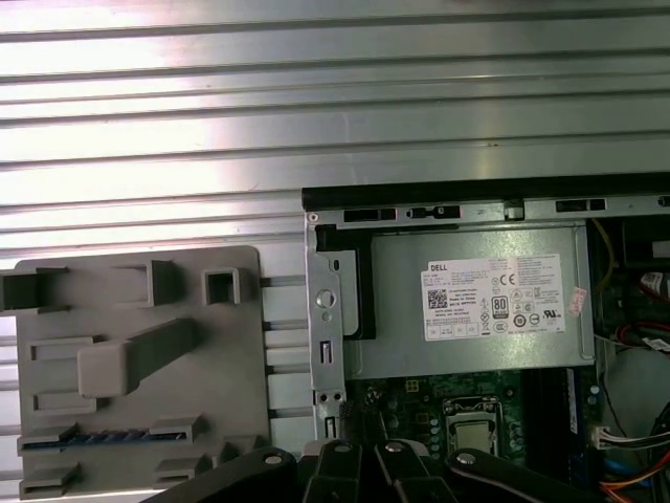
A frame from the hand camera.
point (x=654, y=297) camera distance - 312 millimeters
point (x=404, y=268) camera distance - 223 millimeters
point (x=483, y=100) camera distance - 387 millimeters
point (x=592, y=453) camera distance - 339 millimeters
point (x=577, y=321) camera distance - 224 millimeters
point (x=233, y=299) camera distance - 363 millimeters
